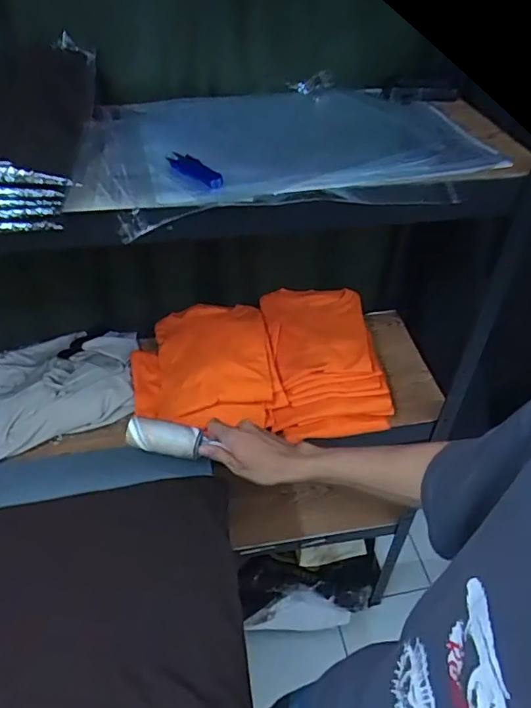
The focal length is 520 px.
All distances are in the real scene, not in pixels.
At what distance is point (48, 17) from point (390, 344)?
2.687 ft

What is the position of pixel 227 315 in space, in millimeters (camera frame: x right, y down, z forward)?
(-72, -73, 988)

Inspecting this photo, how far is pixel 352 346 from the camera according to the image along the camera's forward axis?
36.21 inches

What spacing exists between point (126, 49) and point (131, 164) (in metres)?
0.322

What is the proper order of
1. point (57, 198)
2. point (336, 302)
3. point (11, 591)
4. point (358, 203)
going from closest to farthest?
point (57, 198) < point (358, 203) < point (11, 591) < point (336, 302)

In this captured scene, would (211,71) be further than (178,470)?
Yes

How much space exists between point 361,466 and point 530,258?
35.7 cm

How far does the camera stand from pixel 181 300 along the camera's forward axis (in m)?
1.051

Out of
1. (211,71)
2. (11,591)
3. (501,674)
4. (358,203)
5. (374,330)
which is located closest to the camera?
(501,674)

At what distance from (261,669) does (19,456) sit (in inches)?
39.20

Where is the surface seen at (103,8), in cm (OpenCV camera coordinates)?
(-22.0, -46.9, 70.1)

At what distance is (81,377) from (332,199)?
600mm

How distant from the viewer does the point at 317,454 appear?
0.667 m

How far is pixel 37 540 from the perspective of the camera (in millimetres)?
723

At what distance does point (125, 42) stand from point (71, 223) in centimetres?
41.5

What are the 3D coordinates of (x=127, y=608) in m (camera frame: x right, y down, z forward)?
(-0.184, 0.340, 0.690)

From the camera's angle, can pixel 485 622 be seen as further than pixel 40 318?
No

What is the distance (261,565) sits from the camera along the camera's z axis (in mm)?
1496

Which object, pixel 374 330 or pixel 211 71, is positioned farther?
pixel 374 330

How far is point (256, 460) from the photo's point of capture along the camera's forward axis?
70.4 centimetres

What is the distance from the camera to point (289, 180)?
0.560 meters

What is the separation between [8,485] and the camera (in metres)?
0.771

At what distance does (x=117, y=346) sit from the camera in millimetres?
1063
